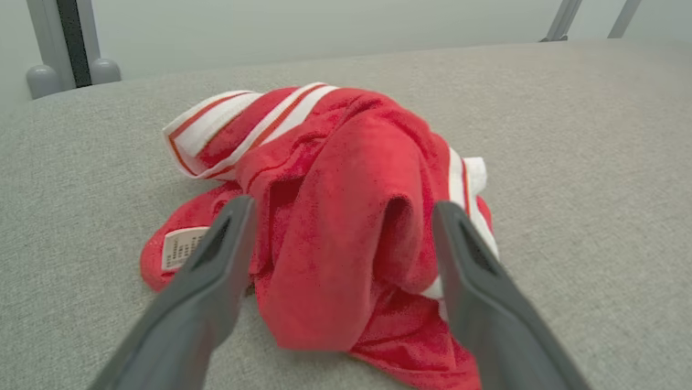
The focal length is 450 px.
Could you estimate how far the point at (x=46, y=333) is from the camera?
Estimated at 21.1 centimeters.
Which is further into the scene, the striped garment at (x=322, y=164) or the seat at (x=680, y=229)?
The seat is further away.
Is the point at (x=625, y=110) more remote from the camera than the point at (x=666, y=325)?
Yes.
Is the separation between the point at (x=632, y=375) and the camera under 10 centimeters?
No.
